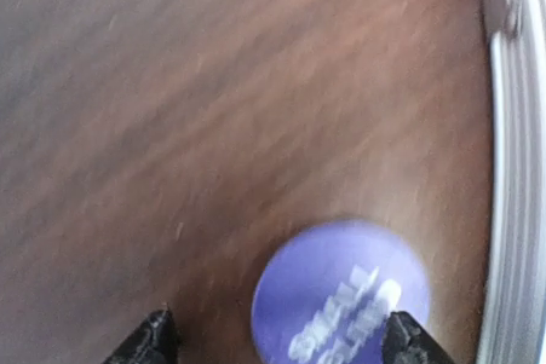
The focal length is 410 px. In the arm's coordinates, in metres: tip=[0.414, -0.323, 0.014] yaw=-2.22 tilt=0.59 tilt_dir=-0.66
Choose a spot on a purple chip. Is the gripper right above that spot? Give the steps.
Purple chip: pixel (331, 287)
Spot straight below the gripper: (279, 333)
Error right in the image ≈ 0.013 m
Error up in the image ≈ 0.012 m
Image right, in the arm's axes = (cos(yaw), sin(yaw)) = (cos(-2.22), sin(-2.22)) = (-0.605, -0.797)
Image up, in the arm's axes = (-sin(yaw), cos(yaw)) = (0.797, -0.605)
Move = error right × image right + error up × image up = 0.013 × (-0.605, -0.797) + 0.012 × (0.797, -0.605) = (0.002, -0.018) m
New position = tip + move = (0.414, -0.323) + (0.002, -0.018) = (0.416, -0.341) m
Length of the move = √(0.002² + (-0.018)²) = 0.018 m
Lined up (within 0.02 m)? 0.018 < 0.02, so yes
